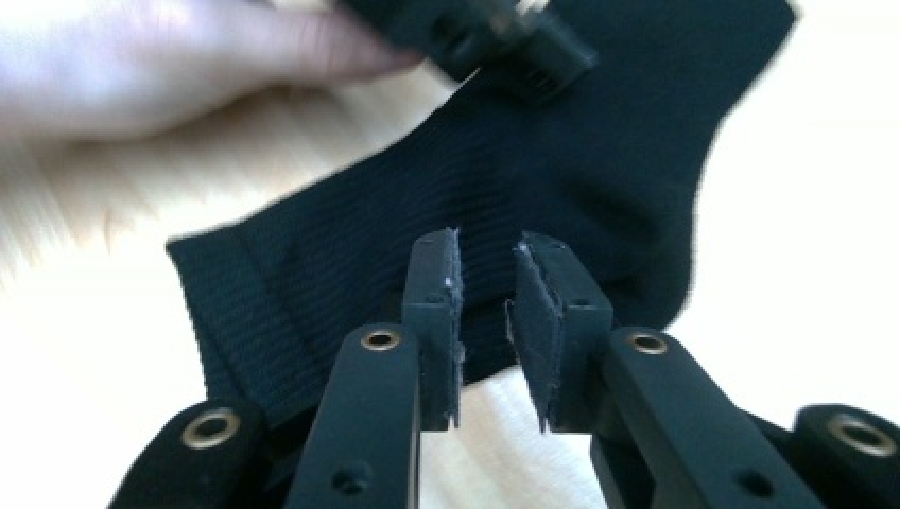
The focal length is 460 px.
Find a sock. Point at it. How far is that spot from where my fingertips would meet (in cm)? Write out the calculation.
Where the fingertips would meet: pixel (485, 289), depth ≈ 11.2 cm
Sock: pixel (574, 168), depth ≈ 16.0 cm
Forward = object depth - fingertip depth = 16.0 - 11.2 = 4.8 cm
Right of the fingertips ≈ 3.5 cm
Down from the fingertips ≈ -3.9 cm
Total distance = sqrt(forward^2 + right^2 + down^2) = sqrt(4.8^2 + 3.5^2 + (-3.9)^2) = 7.1 cm
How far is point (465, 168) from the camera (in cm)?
15.3
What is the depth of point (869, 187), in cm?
16.5
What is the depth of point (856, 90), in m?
0.19
